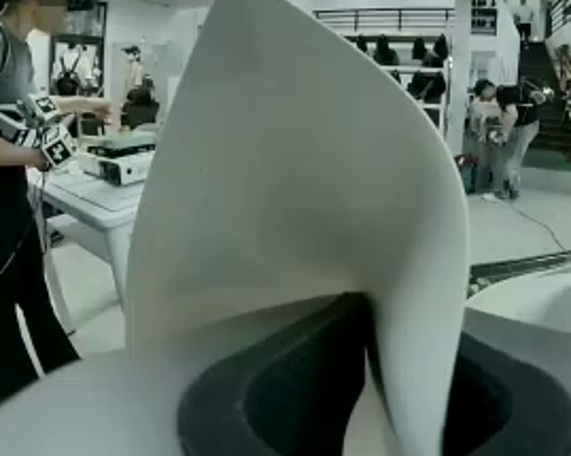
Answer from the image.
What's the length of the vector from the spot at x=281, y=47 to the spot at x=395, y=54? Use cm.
403.4 centimeters.

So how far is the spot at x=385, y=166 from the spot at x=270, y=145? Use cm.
3.4 centimeters.

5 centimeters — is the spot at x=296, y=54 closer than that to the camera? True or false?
False.

